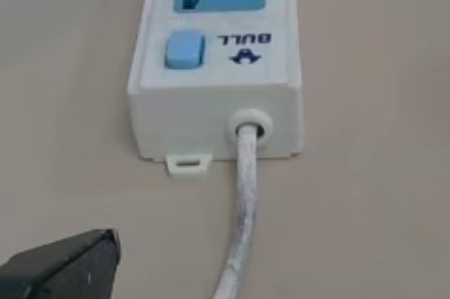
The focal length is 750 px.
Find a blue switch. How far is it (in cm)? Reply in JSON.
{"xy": [185, 44], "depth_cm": 24.3}
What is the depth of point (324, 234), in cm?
23.8
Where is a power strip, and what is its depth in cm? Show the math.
Position in the image: (215, 68)
Edge pixels: (142, 25), (296, 18)
Span in the image = √((296 − 142)² + (25 − 18)²) = 154 px
Real span ≈ 5.3 cm
Distance from the camera = focal length × real span ÷ span in the image = 750 × 5.3 ÷ 154 = 25.8 cm
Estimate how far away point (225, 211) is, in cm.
24.4
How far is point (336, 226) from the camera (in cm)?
24.1
